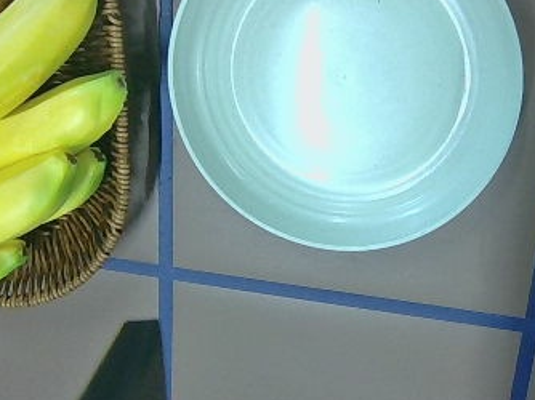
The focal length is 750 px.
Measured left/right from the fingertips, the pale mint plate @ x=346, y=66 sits 1.0 cm to the left.
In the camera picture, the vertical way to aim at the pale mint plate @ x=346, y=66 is up.
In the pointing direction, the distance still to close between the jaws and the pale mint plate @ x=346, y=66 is 27.7 cm.
